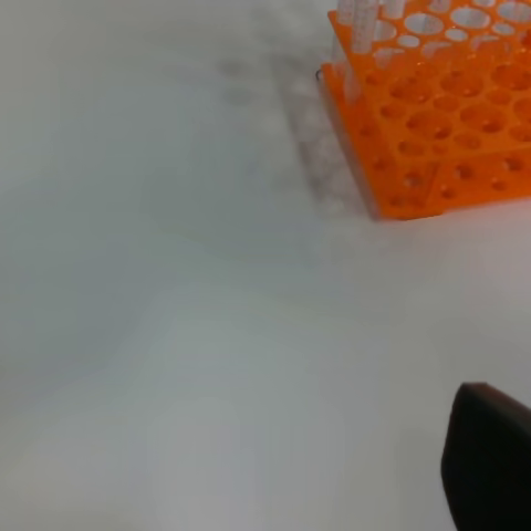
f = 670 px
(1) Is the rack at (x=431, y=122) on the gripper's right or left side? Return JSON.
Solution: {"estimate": "right"}
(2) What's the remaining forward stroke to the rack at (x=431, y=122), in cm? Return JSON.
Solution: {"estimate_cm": 31.4}
